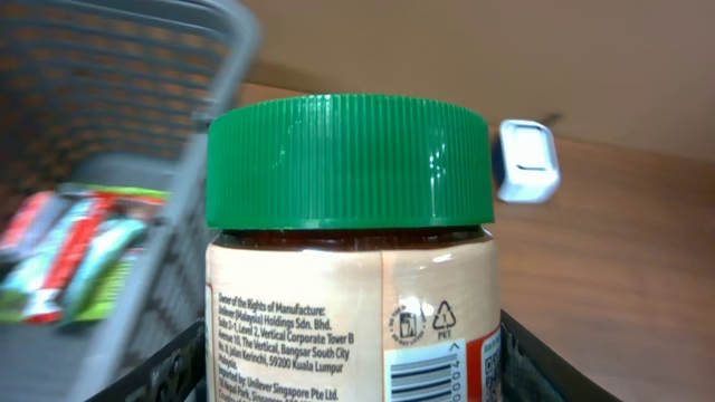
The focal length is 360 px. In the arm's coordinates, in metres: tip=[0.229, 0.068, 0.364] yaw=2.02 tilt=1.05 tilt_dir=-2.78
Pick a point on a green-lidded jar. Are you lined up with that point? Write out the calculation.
Green-lidded jar: at (353, 273)
Going straight down, the gripper lands at: (355, 330)
Error right in the picture ≈ -0.006 m
Error up in the picture ≈ -0.001 m
Picture right, in the arm's axes = (cos(yaw), sin(yaw)) = (cos(2.02), sin(2.02)) = (-0.434, 0.901)
Picture up, in the arm's axes = (-sin(yaw), cos(yaw)) = (-0.901, -0.434)
Move = error right * picture right + error up * picture up = -0.006 * (-0.434, 0.901) + (-0.001) * (-0.901, -0.434) = (0.004, -0.005) m
Target = tip + move = (0.229, 0.068) + (0.004, -0.005) = (0.233, 0.063) m
Distance to move = sqrt(0.004^2 + (-0.005)^2) = 0.006 m
Lined up (within 0.02 m)? 0.006 < 0.02, so yes
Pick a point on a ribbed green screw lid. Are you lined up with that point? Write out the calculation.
Ribbed green screw lid: at (329, 161)
Going straight down, the gripper lands at: (355, 330)
Error right in the picture ≈ -0.011 m
Error up in the picture ≈ 0.015 m
Picture right, in the arm's axes = (cos(yaw), sin(yaw)) = (cos(2.02), sin(2.02)) = (-0.434, 0.901)
Picture up, in the arm's axes = (-sin(yaw), cos(yaw)) = (-0.901, -0.434)
Move = error right * picture right + error up * picture up = -0.011 * (-0.434, 0.901) + 0.015 * (-0.901, -0.434) = (-0.009, -0.016) m
Target = tip + move = (0.229, 0.068) + (-0.009, -0.016) = (0.220, 0.052) m
Distance to move = sqrt((-0.009)^2 + (-0.016)^2) = 0.018 m
Lined up (within 0.02 m)? 0.018 < 0.02, so yes
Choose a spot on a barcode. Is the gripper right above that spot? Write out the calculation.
Barcode: at (426, 369)
Going straight down, the gripper lands at: (355, 330)
Error right in the picture ≈ 0.008 m
Error up in the picture ≈ -0.014 m
Picture right, in the arm's axes = (cos(yaw), sin(yaw)) = (cos(2.02), sin(2.02)) = (-0.434, 0.901)
Picture up, in the arm's axes = (-sin(yaw), cos(yaw)) = (-0.901, -0.434)
Move = error right * picture right + error up * picture up = 0.008 * (-0.434, 0.901) + (-0.014) * (-0.901, -0.434) = (0.009, 0.013) m
Target = tip + move = (0.229, 0.068) + (0.009, 0.013) = (0.238, 0.081) m
Distance to move = sqrt(0.009^2 + 0.013^2) = 0.016 m
Lined up (within 0.02 m)? 0.016 < 0.02, so yes
